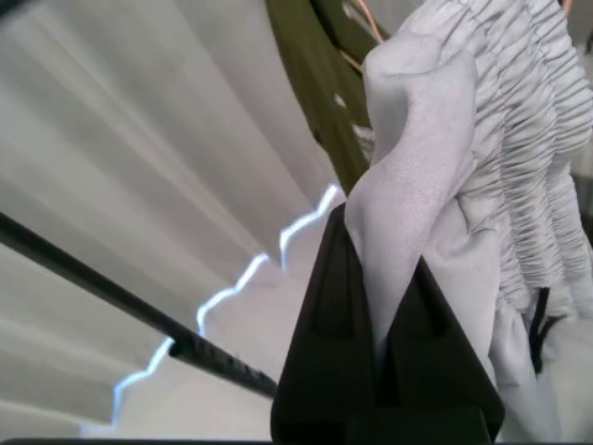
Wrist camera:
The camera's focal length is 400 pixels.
Camera distance of point x=292, y=291? I need it in meters. 1.40
Can you measure point x=197, y=26 to point x=206, y=247? I need it in meters. 0.67
Seen from the camera, which is farther off, point x=197, y=26 or point x=152, y=275? point x=152, y=275
Let me know the depth of point x=178, y=300. I need it in meters. 1.40
Which of these is closer to the viewer: point x=206, y=247 or point x=110, y=199? point x=110, y=199
Can you estimate how far point x=267, y=288 is from point x=110, y=199? I need it in meters. 0.60
What distance is point x=267, y=288 from the camera at? I need it in meters. 1.45
